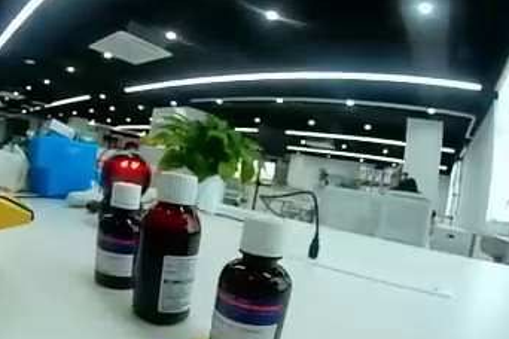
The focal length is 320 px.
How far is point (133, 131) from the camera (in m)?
5.16
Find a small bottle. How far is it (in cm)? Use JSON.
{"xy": [118, 238], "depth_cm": 27.4}
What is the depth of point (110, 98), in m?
5.14
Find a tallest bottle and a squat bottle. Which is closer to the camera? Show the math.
Tallest bottle: at (168, 249), depth ≈ 22.3 cm
Squat bottle: at (252, 287), depth ≈ 17.6 cm
Depths: 17.6 < 22.3
Answer: squat bottle
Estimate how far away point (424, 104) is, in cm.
411.4
